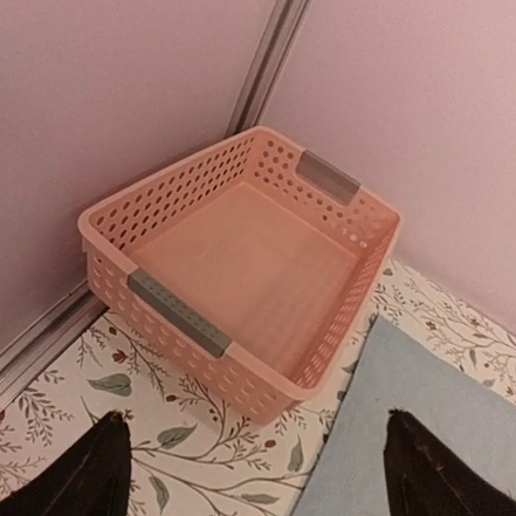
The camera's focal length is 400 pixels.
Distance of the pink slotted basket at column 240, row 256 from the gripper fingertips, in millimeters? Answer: 325
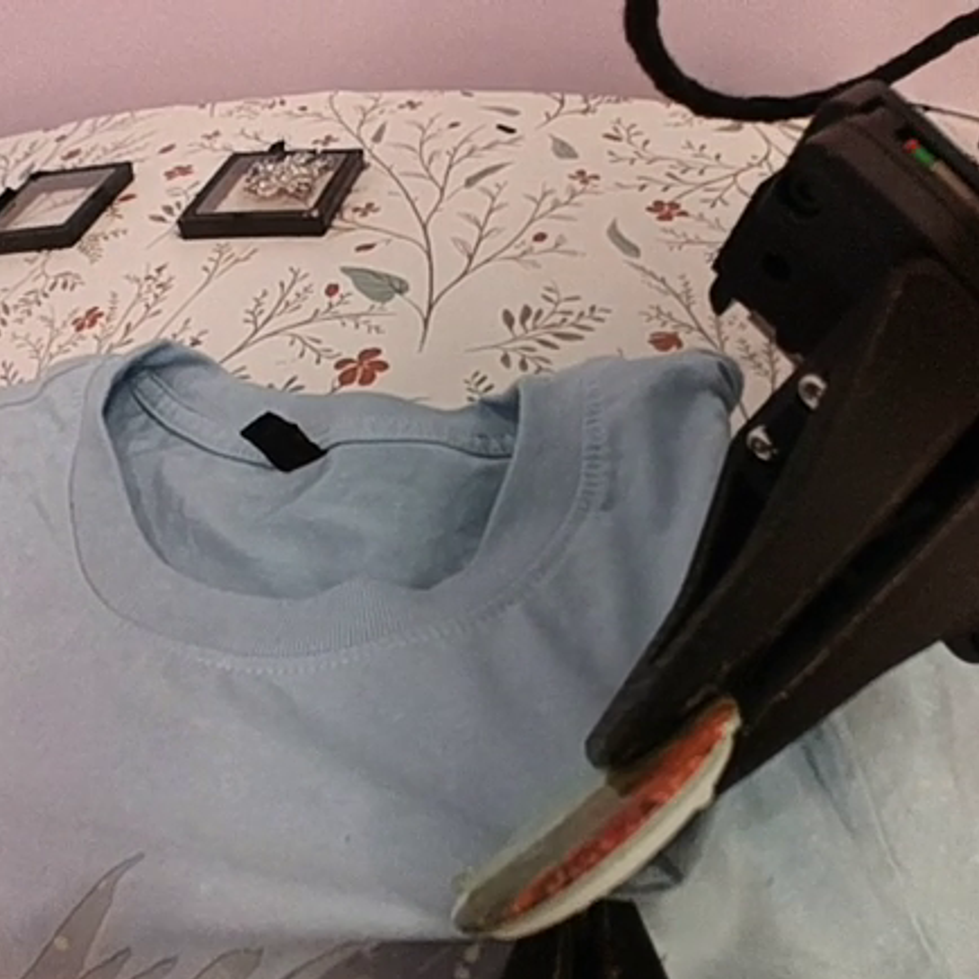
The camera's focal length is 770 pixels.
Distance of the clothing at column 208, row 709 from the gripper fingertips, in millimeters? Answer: 110
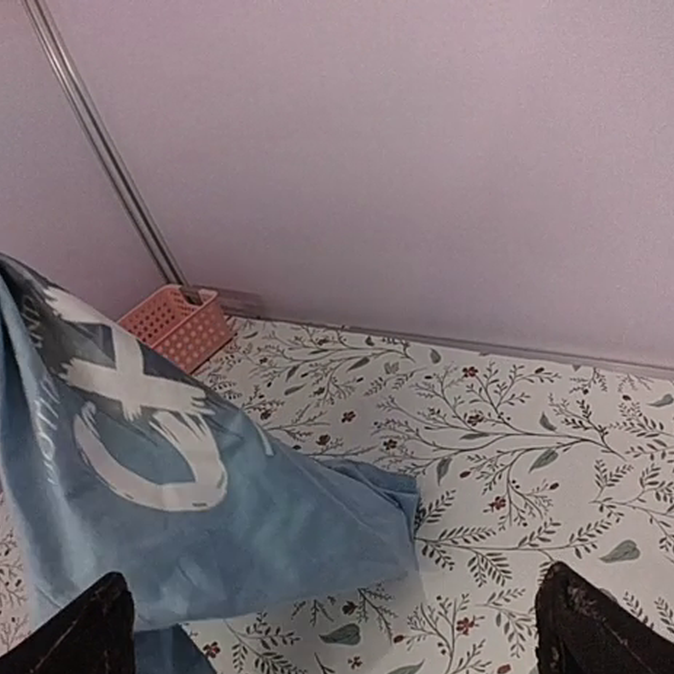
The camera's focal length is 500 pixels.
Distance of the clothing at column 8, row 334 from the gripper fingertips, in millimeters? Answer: 274
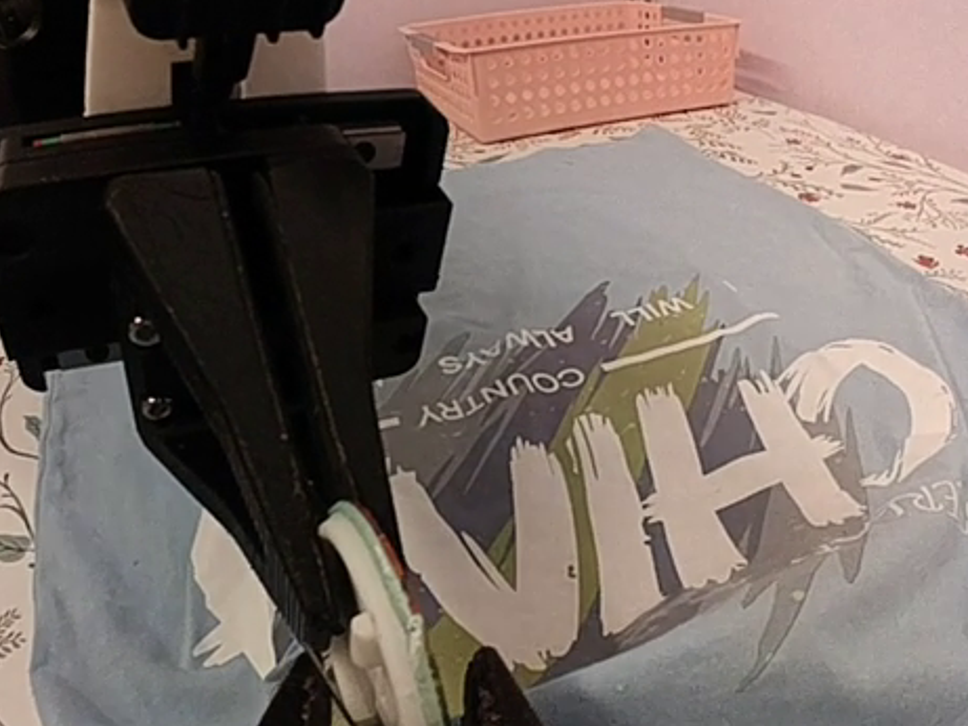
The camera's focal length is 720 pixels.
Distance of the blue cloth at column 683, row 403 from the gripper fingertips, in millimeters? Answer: 207
